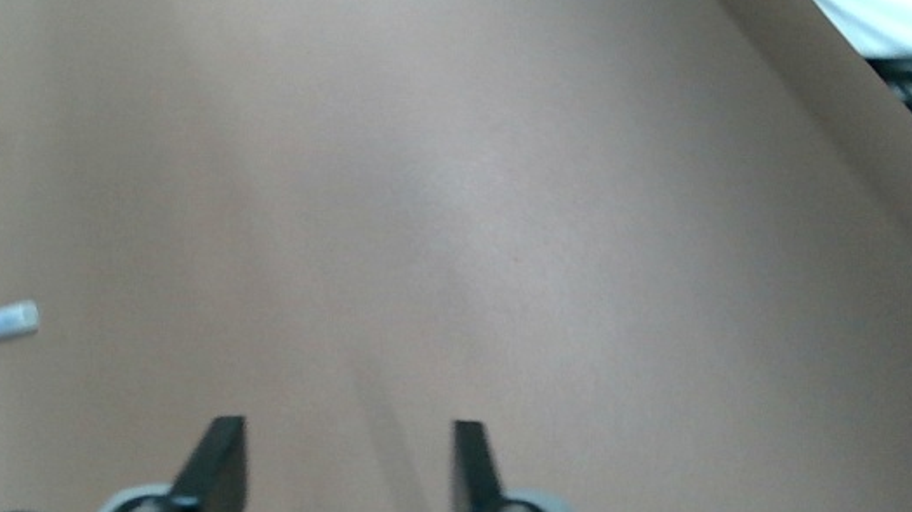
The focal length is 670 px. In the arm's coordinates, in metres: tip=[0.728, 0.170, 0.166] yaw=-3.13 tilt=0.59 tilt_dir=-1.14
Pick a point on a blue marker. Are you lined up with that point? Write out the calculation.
Blue marker: at (7, 321)
Going straight down, the gripper lands at: (468, 480)
Gap right in the picture ≈ -0.265 m
Gap up in the picture ≈ 0.093 m
Picture right, in the arm's axes = (cos(yaw), sin(yaw)) = (cos(-3.13), sin(-3.13)) = (-1.000, -0.012)
Picture up, in the arm's axes = (-sin(yaw), cos(yaw)) = (0.012, -1.000)
Move = gap right · picture right + gap up · picture up = -0.265 · (-1.000, -0.012) + 0.093 · (0.012, -1.000) = (0.266, -0.090) m
Target = tip + move = (0.728, 0.170) + (0.266, -0.090) = (0.994, 0.080) m
Length of the move = √(0.266² + (-0.090)²) = 0.281 m
Lined up (within 0.02 m)? 0.281 ≥ 0.02, so no
